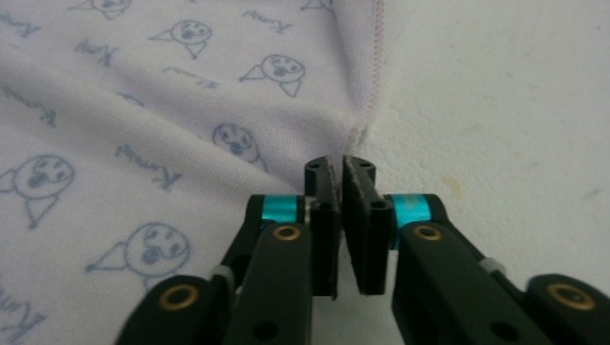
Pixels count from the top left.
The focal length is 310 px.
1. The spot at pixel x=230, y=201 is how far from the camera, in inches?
3.8 in
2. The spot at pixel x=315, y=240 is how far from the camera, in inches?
3.0 in
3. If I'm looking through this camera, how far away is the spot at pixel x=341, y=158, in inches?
4.0 in
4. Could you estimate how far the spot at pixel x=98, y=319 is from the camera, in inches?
3.6 in
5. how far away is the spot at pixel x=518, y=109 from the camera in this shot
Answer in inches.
5.6 in
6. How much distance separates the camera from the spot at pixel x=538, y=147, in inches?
5.2 in
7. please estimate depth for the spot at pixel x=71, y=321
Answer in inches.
3.6 in
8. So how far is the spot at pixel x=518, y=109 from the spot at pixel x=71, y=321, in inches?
7.4 in
